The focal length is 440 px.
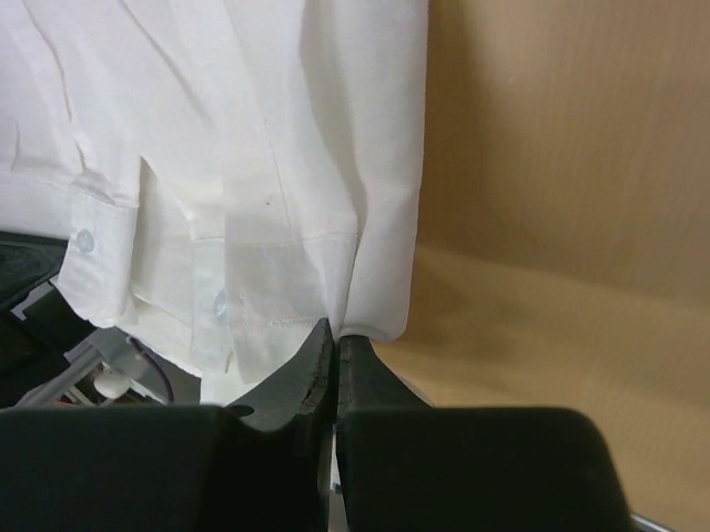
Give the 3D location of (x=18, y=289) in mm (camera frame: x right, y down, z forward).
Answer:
(-198, 12, 253)

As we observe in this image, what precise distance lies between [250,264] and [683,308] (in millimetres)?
138

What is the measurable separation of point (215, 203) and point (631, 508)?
23.3cm

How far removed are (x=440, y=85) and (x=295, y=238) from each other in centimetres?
6.6

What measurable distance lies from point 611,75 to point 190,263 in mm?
173

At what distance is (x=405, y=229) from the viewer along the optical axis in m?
0.125

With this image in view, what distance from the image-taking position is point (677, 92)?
0.089 metres

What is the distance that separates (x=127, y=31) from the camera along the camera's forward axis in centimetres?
14.7

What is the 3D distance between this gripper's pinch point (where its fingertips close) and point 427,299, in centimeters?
4.2

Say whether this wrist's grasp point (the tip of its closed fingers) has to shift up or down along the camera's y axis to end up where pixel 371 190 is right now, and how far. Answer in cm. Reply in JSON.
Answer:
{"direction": "up", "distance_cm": 4.2}

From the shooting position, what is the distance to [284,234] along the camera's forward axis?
15.1 cm

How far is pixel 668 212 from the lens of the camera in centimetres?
10.6

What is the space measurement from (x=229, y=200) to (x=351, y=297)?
0.065 meters

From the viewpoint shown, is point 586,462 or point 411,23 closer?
point 586,462

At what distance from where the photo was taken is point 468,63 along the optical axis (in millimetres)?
106

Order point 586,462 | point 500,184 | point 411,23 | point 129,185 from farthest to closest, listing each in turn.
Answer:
point 129,185, point 500,184, point 411,23, point 586,462

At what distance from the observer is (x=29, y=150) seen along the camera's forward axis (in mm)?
235

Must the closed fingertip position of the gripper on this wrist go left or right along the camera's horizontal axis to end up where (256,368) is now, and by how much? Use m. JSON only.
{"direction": "left", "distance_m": 0.034}

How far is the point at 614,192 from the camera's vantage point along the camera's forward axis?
0.358 ft

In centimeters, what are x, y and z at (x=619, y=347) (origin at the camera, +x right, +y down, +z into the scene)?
(8.5, 2.5, 14.1)

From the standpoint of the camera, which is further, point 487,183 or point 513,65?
point 487,183

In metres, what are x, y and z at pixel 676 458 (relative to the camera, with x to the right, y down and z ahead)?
(0.120, 0.071, 0.163)

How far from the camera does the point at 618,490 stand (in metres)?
0.031

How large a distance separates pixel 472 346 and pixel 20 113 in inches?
9.71

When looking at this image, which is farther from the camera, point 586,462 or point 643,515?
point 643,515

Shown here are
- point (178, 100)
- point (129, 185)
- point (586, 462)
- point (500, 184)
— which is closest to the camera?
point (586, 462)

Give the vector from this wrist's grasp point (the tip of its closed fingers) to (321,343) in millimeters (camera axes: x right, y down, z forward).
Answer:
(-4, 0, -35)
